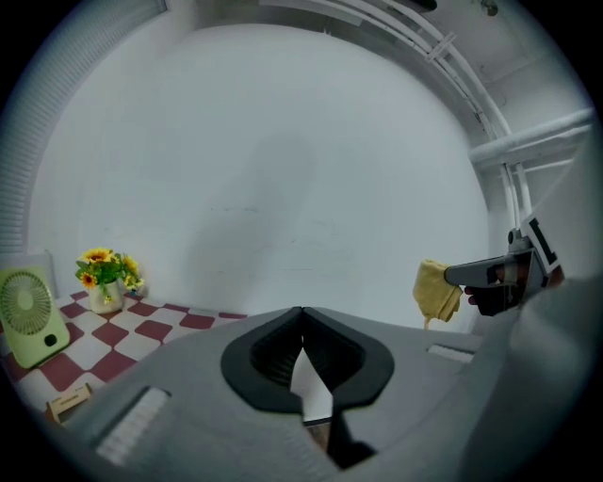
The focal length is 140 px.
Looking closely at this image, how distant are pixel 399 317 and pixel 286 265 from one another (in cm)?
55.1

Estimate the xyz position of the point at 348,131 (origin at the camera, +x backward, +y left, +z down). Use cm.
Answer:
(-46.3, -18.3, -42.5)

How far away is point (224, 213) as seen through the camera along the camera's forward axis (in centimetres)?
37.1

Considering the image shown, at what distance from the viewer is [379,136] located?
0.498 meters

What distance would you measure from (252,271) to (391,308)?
55.1 centimetres

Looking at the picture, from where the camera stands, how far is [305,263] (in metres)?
0.418

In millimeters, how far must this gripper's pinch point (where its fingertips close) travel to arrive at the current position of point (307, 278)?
315

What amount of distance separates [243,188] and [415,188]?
2.342 ft

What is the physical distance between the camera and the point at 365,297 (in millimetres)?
461

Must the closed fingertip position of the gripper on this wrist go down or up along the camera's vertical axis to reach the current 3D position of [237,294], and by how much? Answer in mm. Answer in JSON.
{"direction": "down", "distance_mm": 104}

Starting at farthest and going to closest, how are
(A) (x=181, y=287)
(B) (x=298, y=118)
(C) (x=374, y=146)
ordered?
(C) (x=374, y=146)
(B) (x=298, y=118)
(A) (x=181, y=287)

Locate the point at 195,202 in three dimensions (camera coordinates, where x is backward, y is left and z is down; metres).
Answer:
(-0.352, 0.308, -0.107)

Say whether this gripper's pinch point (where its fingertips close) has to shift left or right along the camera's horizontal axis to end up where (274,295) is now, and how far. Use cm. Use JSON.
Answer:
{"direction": "left", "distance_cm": 8.6}

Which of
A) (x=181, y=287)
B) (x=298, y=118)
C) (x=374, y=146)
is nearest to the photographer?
(x=181, y=287)

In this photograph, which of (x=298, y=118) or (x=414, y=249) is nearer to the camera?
(x=298, y=118)

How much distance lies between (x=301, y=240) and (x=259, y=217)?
0.139 m

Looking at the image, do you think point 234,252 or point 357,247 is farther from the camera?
point 357,247

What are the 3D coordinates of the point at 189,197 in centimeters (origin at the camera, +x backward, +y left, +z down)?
(-34.8, 32.8, -12.5)

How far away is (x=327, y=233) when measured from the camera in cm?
43.4

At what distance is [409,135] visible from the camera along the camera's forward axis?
1.806ft

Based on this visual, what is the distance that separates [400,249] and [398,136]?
0.559 meters

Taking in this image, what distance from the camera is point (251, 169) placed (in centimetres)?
38.8

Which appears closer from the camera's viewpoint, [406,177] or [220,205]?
[220,205]

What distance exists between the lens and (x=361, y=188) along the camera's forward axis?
46.6cm

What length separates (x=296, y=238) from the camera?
414 millimetres

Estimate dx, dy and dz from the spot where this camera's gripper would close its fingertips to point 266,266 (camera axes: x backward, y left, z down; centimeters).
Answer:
(-28.4, 10.8, 2.5)

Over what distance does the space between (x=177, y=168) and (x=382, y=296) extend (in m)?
0.842
